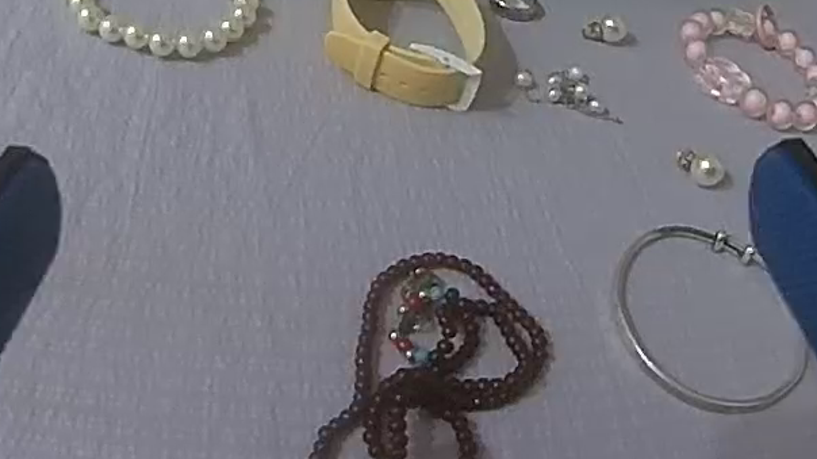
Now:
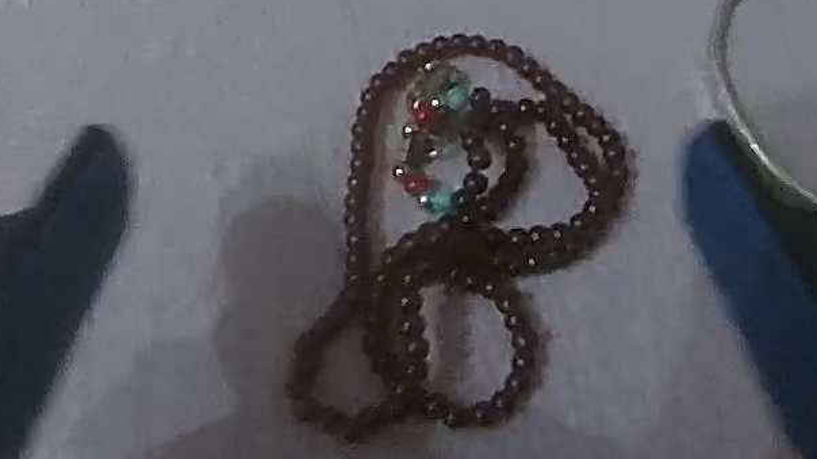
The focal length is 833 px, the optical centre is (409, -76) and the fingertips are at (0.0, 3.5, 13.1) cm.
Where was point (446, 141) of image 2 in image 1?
[427, 320]
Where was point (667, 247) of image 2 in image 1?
[570, 405]
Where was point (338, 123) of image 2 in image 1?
[354, 301]
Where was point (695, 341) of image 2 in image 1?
out of view
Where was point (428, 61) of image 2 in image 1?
[418, 268]
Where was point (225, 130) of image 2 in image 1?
[276, 297]
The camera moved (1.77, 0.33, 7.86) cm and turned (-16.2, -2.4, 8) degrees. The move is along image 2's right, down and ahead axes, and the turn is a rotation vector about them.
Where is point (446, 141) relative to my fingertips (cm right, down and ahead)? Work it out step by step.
In image 1: (427, 320)
Lens distortion: too large to triangulate
Depth by eye ≈ 15.0 cm
Right of the camera = (x − centre x) × depth / focal length = (446 − 409) × 15.0 / 833 = 0.7 cm
Down from the camera = (y − centre y) × depth / focal length = (141 − (-76)) × 15.0 / 833 = 3.9 cm
From the fingertips = (right, down, depth) − fingertips = (0.7, 3.9, 15.0) − (0.0, 3.5, 13.1) = (0.7, 0.4, 1.9) cm
Between the fingers? no
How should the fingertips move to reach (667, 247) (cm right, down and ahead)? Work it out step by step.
In image 1: (570, 405)
Lens distortion: too large to triangulate
Depth by eye ≈ 13.8 cm
Right of the camera ≈ 4.7 cm
Down from the camera ≈ 5.9 cm
From the fingertips = (right, down, depth) − fingertips = (4.7, 5.9, 13.8) − (0.0, 3.5, 13.1) = (4.7, 2.4, 0.7) cm
Between the fingers? no
